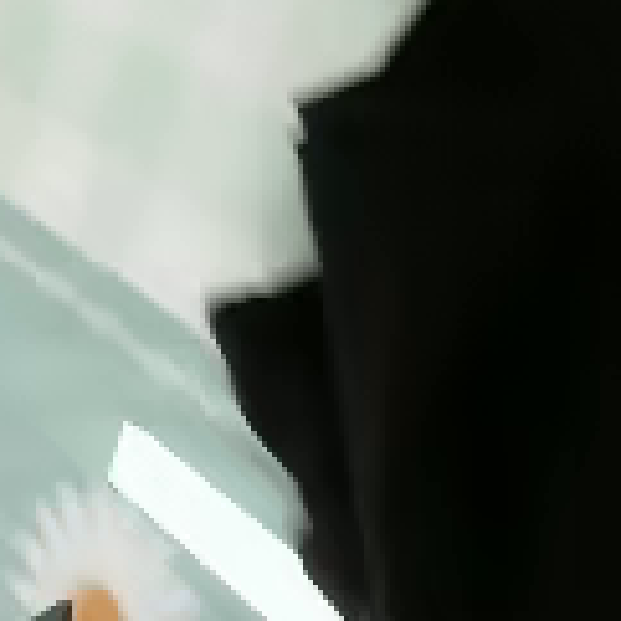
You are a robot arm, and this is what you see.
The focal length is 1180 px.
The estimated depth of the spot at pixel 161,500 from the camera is 41.6cm.
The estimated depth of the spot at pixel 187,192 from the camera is 39.4cm.
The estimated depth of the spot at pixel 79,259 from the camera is 44.2cm.
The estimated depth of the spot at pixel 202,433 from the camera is 39.7cm.
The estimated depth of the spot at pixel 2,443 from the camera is 49.1cm.
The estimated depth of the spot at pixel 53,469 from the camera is 46.4cm.
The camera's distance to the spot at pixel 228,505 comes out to 39.0cm.
